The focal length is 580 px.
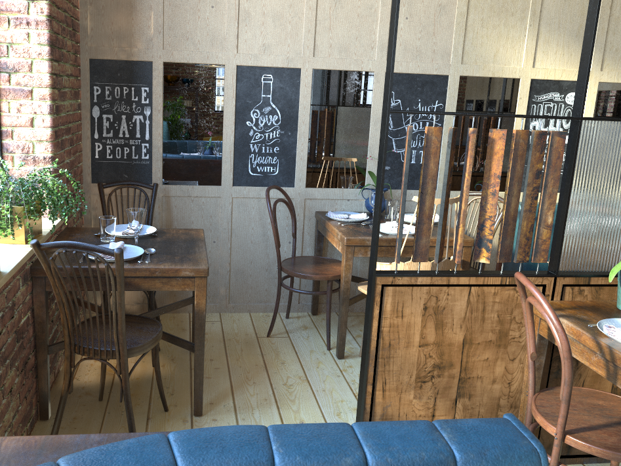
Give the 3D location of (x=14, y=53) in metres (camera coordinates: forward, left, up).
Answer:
(2.58, 1.39, 0.85)

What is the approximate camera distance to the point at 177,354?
326 centimetres

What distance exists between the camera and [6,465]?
100cm

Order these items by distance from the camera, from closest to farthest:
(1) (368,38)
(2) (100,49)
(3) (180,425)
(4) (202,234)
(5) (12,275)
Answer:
(5) (12,275) → (3) (180,425) → (4) (202,234) → (2) (100,49) → (1) (368,38)

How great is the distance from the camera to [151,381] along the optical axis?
115 inches

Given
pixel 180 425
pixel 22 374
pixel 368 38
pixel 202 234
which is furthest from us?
pixel 368 38

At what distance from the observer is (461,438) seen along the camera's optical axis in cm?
116

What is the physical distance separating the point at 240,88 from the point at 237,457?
2920 mm

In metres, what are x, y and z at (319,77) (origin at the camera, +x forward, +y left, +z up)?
(3.71, -0.05, 1.00)

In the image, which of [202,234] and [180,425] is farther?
[202,234]

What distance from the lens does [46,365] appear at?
2434mm

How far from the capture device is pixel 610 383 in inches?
98.6

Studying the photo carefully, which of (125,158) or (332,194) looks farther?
(332,194)

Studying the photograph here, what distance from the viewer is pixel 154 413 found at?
2.64m

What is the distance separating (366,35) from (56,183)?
2.22m

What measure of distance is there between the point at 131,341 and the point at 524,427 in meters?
1.61

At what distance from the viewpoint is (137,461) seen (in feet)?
3.24

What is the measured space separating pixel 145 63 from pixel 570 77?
9.23ft

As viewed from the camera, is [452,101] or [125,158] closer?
[125,158]

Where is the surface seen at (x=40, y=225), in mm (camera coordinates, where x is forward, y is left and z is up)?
(2441, 1183, 31)

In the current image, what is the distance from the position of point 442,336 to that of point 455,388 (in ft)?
0.77

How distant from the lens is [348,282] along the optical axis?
3.26 metres

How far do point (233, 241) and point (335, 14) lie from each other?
62.6 inches
